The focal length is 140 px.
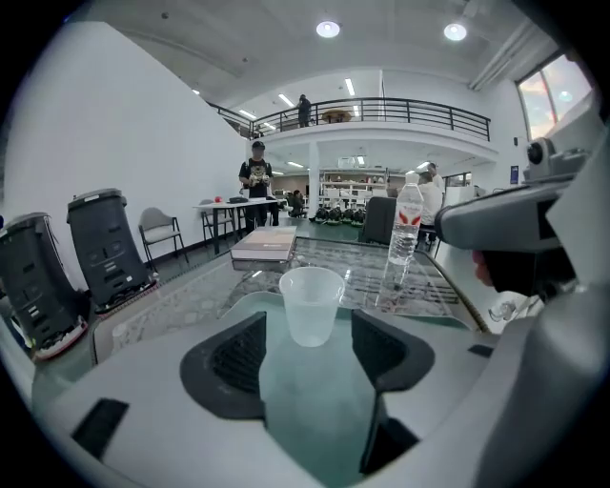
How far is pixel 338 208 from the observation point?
12.387ft

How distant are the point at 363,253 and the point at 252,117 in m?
7.239

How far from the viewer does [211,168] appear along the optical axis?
81.38 inches

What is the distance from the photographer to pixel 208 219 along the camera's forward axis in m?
2.097

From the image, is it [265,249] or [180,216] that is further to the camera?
[180,216]

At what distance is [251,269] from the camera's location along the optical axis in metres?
0.334

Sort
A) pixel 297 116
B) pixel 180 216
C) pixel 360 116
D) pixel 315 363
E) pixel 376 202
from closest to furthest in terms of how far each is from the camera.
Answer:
1. pixel 315 363
2. pixel 376 202
3. pixel 180 216
4. pixel 360 116
5. pixel 297 116

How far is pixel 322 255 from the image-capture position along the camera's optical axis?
0.405 m

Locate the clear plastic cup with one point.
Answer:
(312, 306)

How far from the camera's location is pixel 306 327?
130 mm

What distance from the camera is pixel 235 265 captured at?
1.138ft

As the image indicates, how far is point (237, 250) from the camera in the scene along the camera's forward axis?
36.0 cm

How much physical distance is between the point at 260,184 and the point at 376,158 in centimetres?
447.0

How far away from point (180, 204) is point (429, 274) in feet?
8.751

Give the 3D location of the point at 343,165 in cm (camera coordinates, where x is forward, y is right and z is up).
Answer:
(383.5, 105.7, 229.3)

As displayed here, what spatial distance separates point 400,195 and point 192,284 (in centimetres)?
51.9

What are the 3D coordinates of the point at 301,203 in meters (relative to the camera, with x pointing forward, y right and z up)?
(4.416, -0.177, 1.266)

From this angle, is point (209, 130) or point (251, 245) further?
point (209, 130)
